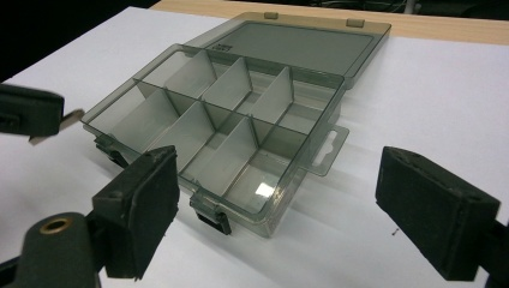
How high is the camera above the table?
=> 17.4 centimeters
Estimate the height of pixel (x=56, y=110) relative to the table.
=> 8.4 centimeters
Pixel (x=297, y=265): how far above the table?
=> 0.0 centimeters
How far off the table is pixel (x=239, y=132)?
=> 3.7 centimeters
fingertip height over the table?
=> 8.3 centimeters
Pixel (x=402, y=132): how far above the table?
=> 0.0 centimeters
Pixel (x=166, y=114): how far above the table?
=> 1.8 centimeters
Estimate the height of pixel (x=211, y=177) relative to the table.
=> 2.6 centimeters
